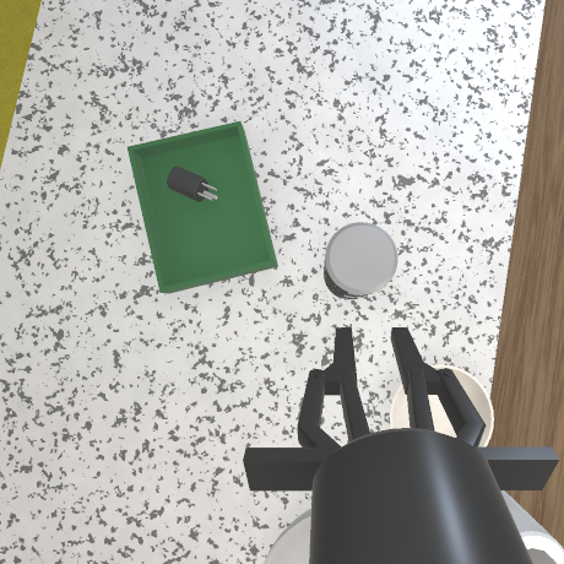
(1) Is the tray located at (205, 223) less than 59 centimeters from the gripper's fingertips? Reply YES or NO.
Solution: YES.
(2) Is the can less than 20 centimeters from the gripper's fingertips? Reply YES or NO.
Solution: YES.
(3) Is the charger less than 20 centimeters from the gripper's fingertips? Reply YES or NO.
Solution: NO.
